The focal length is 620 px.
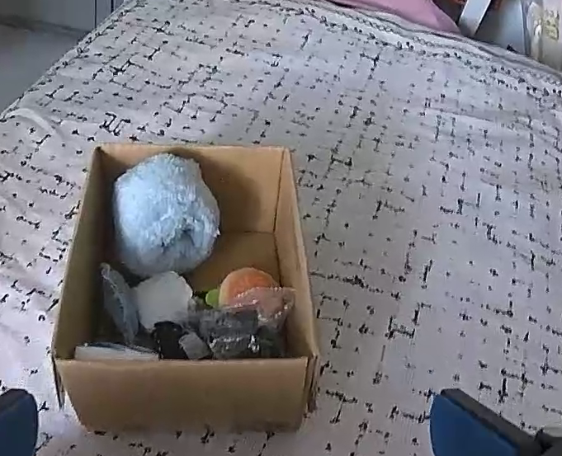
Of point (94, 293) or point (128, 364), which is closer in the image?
point (128, 364)

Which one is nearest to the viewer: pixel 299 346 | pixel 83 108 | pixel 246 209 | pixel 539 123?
pixel 299 346

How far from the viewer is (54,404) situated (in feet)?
1.327

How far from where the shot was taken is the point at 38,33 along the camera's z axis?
66.66 inches

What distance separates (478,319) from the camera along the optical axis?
497 mm

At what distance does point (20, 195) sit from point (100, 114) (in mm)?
147

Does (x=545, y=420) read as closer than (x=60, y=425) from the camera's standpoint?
No

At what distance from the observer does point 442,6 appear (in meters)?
1.105

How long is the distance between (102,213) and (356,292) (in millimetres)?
214

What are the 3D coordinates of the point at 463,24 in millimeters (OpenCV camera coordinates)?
(351, -388, 1092)

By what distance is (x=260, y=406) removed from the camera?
1.233ft

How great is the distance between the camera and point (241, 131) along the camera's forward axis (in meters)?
0.654

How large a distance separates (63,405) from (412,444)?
247mm

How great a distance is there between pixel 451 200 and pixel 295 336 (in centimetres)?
28.5

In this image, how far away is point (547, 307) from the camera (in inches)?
20.53

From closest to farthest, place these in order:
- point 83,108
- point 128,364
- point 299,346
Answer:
point 128,364 < point 299,346 < point 83,108

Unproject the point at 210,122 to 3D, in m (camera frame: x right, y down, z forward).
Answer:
(-0.076, -0.115, 0.661)

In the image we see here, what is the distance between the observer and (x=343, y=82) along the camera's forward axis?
0.758 m

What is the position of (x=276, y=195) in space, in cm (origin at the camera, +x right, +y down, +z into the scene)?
(-0.3, -2.7, 51.0)

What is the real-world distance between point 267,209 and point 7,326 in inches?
9.22

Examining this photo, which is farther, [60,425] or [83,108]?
[83,108]

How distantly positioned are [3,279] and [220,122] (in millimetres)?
297

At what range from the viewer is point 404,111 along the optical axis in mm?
718
